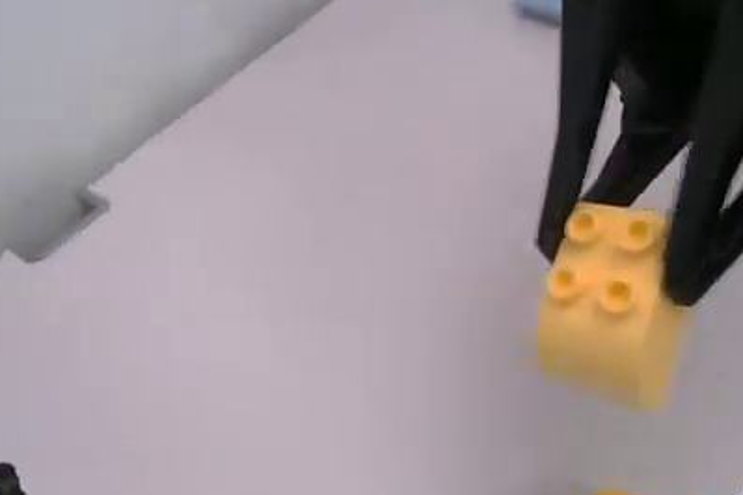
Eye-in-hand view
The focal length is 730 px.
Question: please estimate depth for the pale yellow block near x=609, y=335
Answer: About 17.5 cm from the camera.

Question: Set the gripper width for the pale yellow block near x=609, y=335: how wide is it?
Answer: It's about 3.6 cm across.

